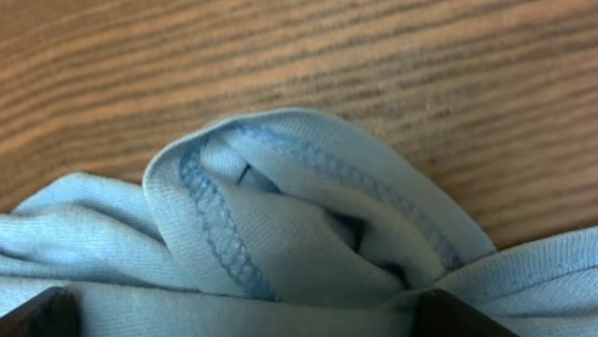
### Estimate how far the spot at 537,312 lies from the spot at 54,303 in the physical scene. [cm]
9.8 centimeters

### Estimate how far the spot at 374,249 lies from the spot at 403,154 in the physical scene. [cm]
2.3 centimeters

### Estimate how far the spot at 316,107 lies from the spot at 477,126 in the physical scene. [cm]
3.7 centimeters

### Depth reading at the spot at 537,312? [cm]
10.5 centimeters

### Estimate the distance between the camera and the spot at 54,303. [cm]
8.2 centimeters

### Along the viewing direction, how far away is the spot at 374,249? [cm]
10.8 centimeters

